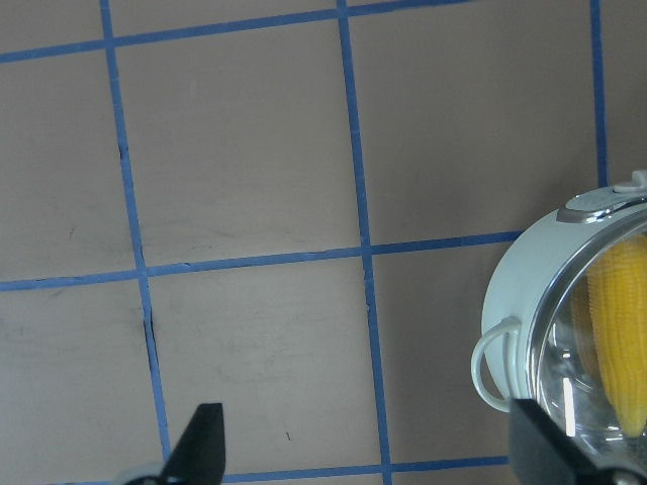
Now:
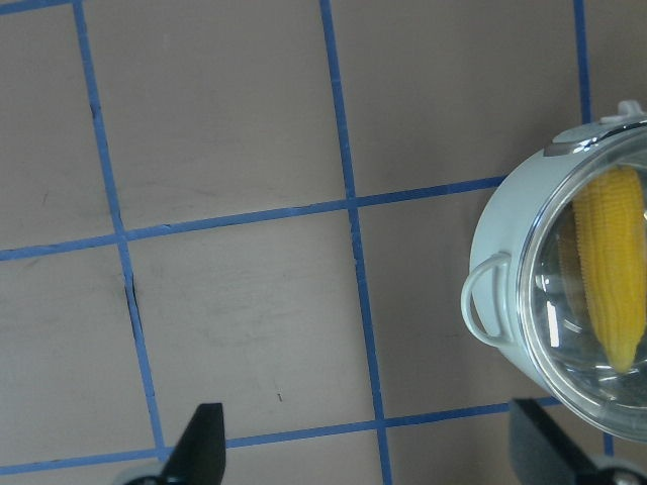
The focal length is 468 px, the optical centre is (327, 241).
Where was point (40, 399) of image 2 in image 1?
[58, 424]
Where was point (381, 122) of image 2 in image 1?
[399, 173]
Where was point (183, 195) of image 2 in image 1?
[203, 236]
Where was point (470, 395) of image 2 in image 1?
[477, 445]
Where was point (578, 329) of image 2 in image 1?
[589, 389]
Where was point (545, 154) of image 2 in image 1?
[558, 218]
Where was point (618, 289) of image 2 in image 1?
[628, 356]
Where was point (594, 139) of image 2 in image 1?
[608, 211]
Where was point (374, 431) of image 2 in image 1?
[380, 475]
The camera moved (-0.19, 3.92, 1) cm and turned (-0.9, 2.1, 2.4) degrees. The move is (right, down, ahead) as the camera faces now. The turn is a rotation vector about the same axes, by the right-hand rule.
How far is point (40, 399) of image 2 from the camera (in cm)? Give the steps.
In image 1: (58, 424)
Lens distortion: small
With the camera's turn undone = (58, 424) rotated by (0.9, -2.1, -2.4) degrees = (44, 431)
Disparity in y = 431 - 399 = 32 px
Pixels from centre = 431 - 241 = 190 px
Depth = (focal length · move down - pixels from centre · move ahead) / disparity = (468 · 3.92 - 190 · 1) / 32 = (1834.56 - 190) / 32 = 1644.56 / 32 = 51.4 cm
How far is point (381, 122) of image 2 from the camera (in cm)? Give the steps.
In image 1: (399, 173)
Lens distortion: small
With the camera's turn undone = (399, 173) rotated by (0.9, -2.1, -2.4) degrees = (379, 163)
Disparity in y = 163 - 122 = 41 px
Pixels from centre = 163 - 241 = -78 px
Depth = (focal length · move down - pixels from centre · move ahead) / disparity = (468 · 3.92 - (-78) · 1) / 41 = (1834.56 - (-78)) / 41 = 1912.56 / 41 = 46.6 cm
